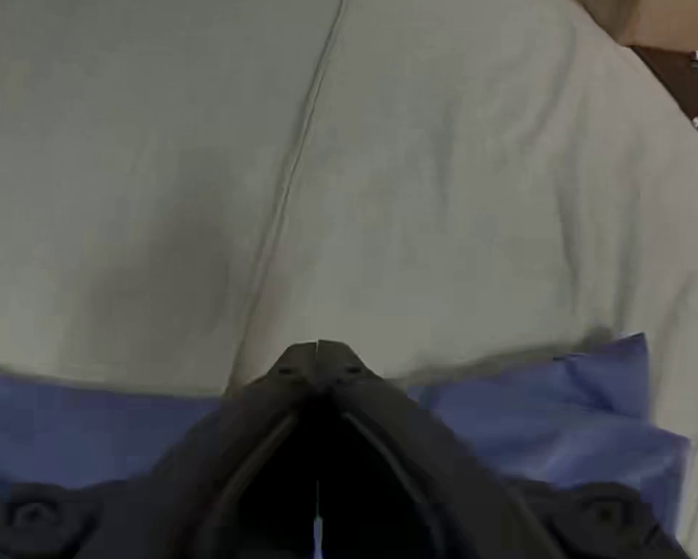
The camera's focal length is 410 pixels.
Operator: Estimate how far from the lens the spot at pixel (x=420, y=320) is. Reply in plain English.
Robot: Looking through the camera, the spot at pixel (x=420, y=320) is about 26.5 cm away.
Operator: The spot at pixel (x=229, y=418): less than 10 cm from camera? (Y/N)
Robot: Y
Operator: how far between the spot at pixel (x=374, y=330) and the spot at pixel (x=596, y=287)
Reply in plain English.
Robot: Measured in 3D, the distance from the spot at pixel (x=374, y=330) to the spot at pixel (x=596, y=287) is 16.8 cm.
Operator: 47 cm: is the spot at pixel (x=281, y=271) farther than that from the camera? (Y/N)
Robot: N
